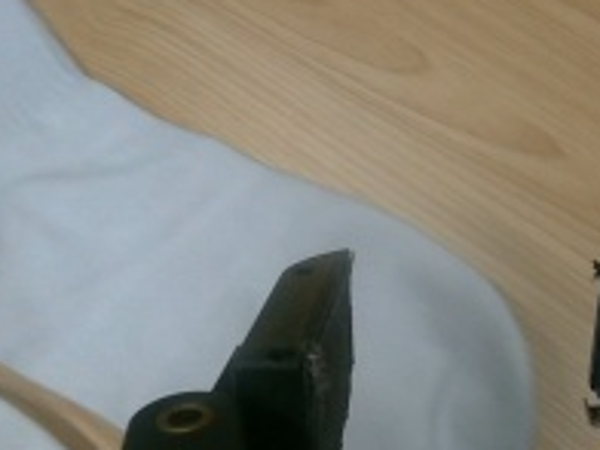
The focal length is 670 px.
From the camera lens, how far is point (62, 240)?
197mm

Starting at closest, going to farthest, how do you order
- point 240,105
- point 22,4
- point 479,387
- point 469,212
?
point 479,387, point 469,212, point 240,105, point 22,4

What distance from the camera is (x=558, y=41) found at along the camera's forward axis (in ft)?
0.70

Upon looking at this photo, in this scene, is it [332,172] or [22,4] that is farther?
[22,4]

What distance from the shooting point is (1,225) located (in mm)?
201

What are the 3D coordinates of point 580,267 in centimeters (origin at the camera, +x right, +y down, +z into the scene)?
(7.9, 1.2, 17.9)

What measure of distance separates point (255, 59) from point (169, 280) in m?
0.08

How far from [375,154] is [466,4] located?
0.07 m

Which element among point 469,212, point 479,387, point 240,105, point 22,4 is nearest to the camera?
point 479,387

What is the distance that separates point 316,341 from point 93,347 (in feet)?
0.39

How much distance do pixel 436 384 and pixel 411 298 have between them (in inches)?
0.97

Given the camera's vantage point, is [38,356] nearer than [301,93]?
Yes

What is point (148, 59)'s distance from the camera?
0.22 m

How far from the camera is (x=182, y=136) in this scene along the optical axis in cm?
20.8

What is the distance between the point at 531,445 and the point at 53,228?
14.3cm

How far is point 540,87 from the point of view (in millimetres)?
205

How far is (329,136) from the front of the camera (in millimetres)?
204

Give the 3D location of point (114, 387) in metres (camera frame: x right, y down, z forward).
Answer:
(-0.047, 0.042, 0.178)

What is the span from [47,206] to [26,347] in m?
0.04

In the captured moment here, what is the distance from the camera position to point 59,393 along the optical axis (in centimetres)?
17.8

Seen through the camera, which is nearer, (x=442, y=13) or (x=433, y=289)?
(x=433, y=289)

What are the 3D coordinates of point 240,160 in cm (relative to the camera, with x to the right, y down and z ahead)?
(-1.7, -1.9, 20.3)

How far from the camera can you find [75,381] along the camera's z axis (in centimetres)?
17.9
